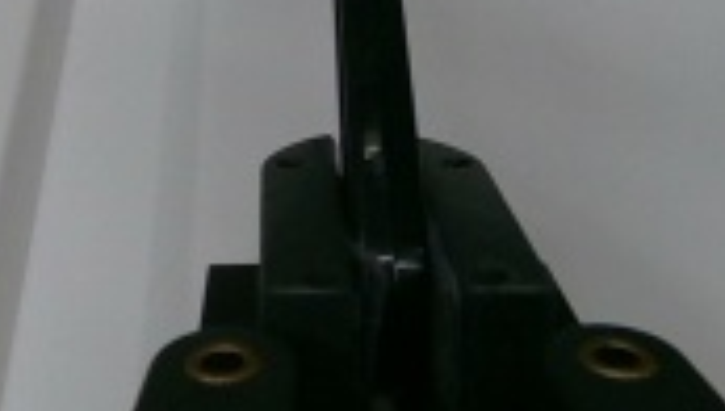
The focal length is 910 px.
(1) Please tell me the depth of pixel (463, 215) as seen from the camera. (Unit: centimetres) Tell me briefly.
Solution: Pixel (463, 215) sits 8.6 cm from the camera.
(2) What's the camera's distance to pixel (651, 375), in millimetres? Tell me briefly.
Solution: The camera sees pixel (651, 375) at a depth of 70 mm.
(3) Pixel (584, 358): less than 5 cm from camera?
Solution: no
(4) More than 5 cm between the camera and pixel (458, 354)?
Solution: yes
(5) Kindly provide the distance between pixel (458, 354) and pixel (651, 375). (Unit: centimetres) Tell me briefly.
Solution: The vector from pixel (458, 354) to pixel (651, 375) has a length of 1.5 cm.
